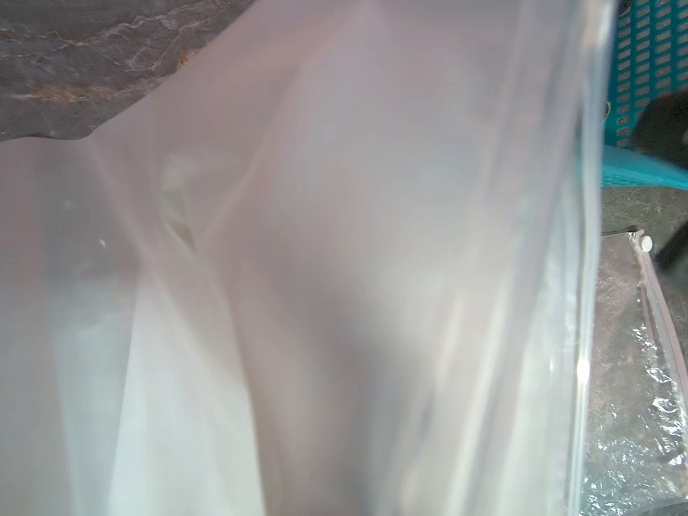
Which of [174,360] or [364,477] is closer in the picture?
[364,477]

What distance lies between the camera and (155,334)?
189 mm

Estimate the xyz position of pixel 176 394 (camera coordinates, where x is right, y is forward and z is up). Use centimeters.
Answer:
(-10.9, 19.1, -8.3)

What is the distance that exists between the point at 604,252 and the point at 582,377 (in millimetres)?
121

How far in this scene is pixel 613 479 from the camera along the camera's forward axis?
0.288 metres

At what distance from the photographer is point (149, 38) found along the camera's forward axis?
19.6cm

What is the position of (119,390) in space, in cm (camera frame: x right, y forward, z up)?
(-14.0, 18.3, -7.7)

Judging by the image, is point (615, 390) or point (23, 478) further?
point (615, 390)

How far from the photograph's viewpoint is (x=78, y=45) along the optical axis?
0.608 feet

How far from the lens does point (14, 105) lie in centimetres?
17.6

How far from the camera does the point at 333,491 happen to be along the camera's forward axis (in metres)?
0.063

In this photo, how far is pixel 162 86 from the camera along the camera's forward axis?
19.7cm

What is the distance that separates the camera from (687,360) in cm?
32.5

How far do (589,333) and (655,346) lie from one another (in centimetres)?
10.2

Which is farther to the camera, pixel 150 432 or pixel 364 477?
pixel 150 432

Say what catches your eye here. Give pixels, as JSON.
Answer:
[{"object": "frosted zip-top bag", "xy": [341, 267]}]

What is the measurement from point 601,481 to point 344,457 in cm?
27.5

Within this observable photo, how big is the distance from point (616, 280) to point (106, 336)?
449 mm
